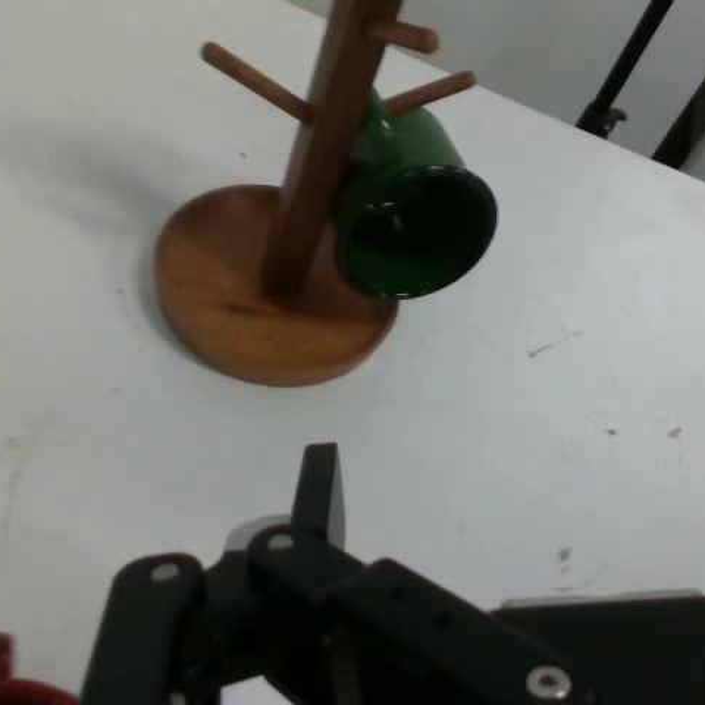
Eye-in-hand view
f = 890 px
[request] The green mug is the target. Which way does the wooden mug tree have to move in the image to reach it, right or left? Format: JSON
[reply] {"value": "right"}
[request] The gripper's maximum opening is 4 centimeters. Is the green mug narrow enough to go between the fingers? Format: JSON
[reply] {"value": false}
